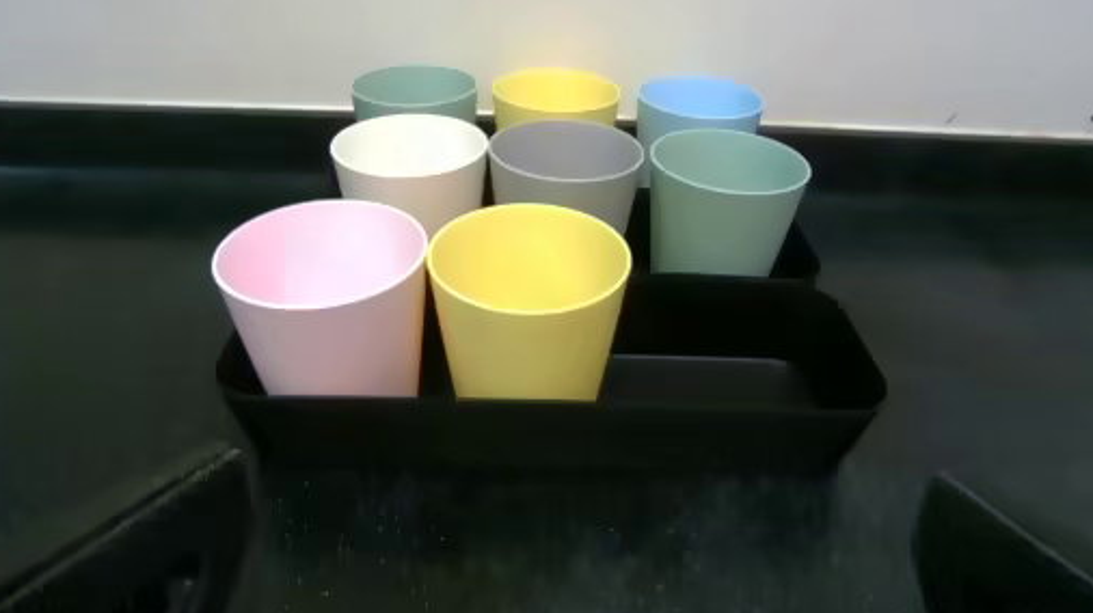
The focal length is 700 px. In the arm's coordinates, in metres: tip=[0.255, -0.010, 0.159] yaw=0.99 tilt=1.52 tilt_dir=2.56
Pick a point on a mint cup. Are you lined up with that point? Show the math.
Mint cup: at (718, 165)
Where the gripper would land, going straight down: below the picture
Error right in the picture ≈ 0.073 m
Error up in the picture ≈ 0.286 m
Picture right, in the arm's axes = (cos(yaw), sin(yaw)) = (cos(0.99), sin(0.99)) = (0.549, 0.836)
Picture up, in the arm's axes = (-sin(yaw), cos(yaw)) = (-0.836, 0.549)
Move = error right * picture right + error up * picture up = 0.073 * (0.549, 0.836) + 0.286 * (-0.836, 0.549) = (-0.199, 0.218) m
Target = tip + move = (0.255, -0.010) + (-0.199, 0.218) = (0.056, 0.208) m
Distance to move = sqrt((-0.199)^2 + 0.218^2) = 0.295 m
Lined up (within 0.02 m)? 0.295 >= 0.02, so no
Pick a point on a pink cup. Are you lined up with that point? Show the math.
Pink cup: at (318, 262)
Where the gripper would land, going straight down: below the picture
Error right in the picture ≈ -0.104 m
Error up in the picture ≈ 0.183 m
Picture right, in the arm's axes = (cos(yaw), sin(yaw)) = (cos(0.99), sin(0.99)) = (0.549, 0.836)
Picture up, in the arm's axes = (-sin(yaw), cos(yaw)) = (-0.836, 0.549)
Move = error right * picture right + error up * picture up = -0.104 * (0.549, 0.836) + 0.183 * (-0.836, 0.549) = (-0.210, 0.014) m
Target = tip + move = (0.255, -0.010) + (-0.210, 0.014) = (0.045, 0.004) m
Distance to move = sqrt((-0.210)^2 + 0.014^2) = 0.210 m
Lined up (within 0.02 m)? 0.210 >= 0.02, so no
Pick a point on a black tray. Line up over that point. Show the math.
Black tray: at (741, 389)
Where the gripper would land, going straight down: below the picture
Error right in the picture ≈ 0.083 m
Error up in the picture ≈ 0.196 m
Picture right, in the arm's axes = (cos(yaw), sin(yaw)) = (cos(0.99), sin(0.99)) = (0.549, 0.836)
Picture up, in the arm's axes = (-sin(yaw), cos(yaw)) = (-0.836, 0.549)
Move = error right * picture right + error up * picture up = 0.083 * (0.549, 0.836) + 0.196 * (-0.836, 0.549) = (-0.118, 0.177) m
Target = tip + move = (0.255, -0.010) + (-0.118, 0.177) = (0.137, 0.167) m
Distance to move = sqrt((-0.118)^2 + 0.177^2) = 0.213 m
Lined up before moving (within 0.02 m)? 0.213 >= 0.02, so no
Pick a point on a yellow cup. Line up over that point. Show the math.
Yellow cup: at (530, 262)
Where the gripper would land, going straight down: below the picture
Error right in the picture ≈ -0.016 m
Error up in the picture ≈ 0.193 m
Picture right, in the arm's axes = (cos(yaw), sin(yaw)) = (cos(0.99), sin(0.99)) = (0.549, 0.836)
Picture up, in the arm's axes = (-sin(yaw), cos(yaw)) = (-0.836, 0.549)
Move = error right * picture right + error up * picture up = -0.016 * (0.549, 0.836) + 0.193 * (-0.836, 0.549) = (-0.170, 0.093) m
Target = tip + move = (0.255, -0.010) + (-0.170, 0.093) = (0.085, 0.083) m
Distance to move = sqrt((-0.170)^2 + 0.093^2) = 0.194 m
Lined up before moving (within 0.02 m)? 0.194 >= 0.02, so no
